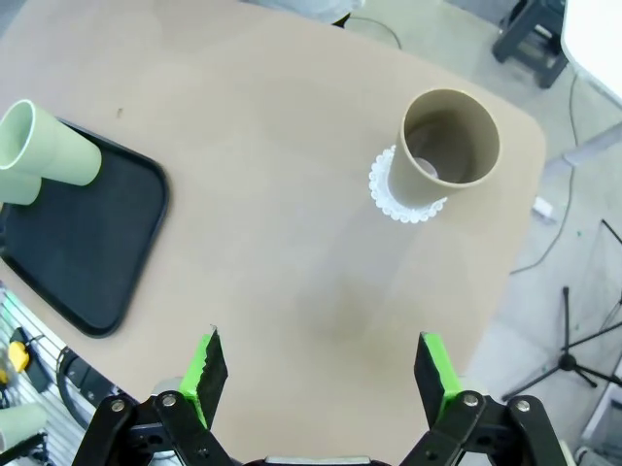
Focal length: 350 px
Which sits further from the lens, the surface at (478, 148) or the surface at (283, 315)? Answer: the surface at (283, 315)
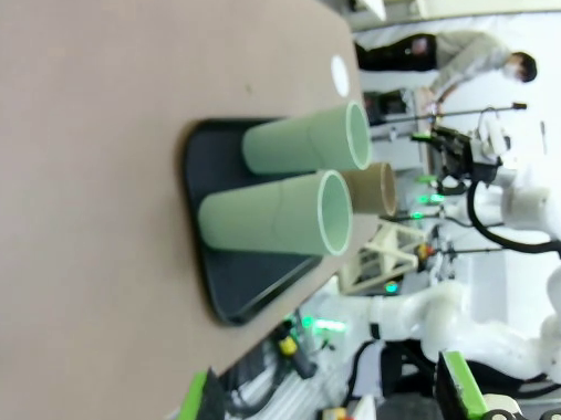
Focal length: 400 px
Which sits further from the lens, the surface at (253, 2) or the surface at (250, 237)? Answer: the surface at (253, 2)
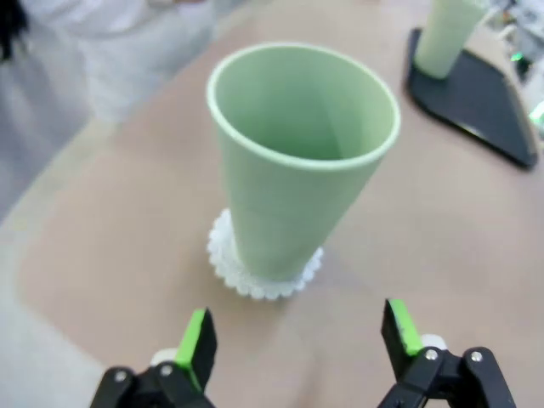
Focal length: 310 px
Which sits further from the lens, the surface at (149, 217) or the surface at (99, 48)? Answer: the surface at (99, 48)
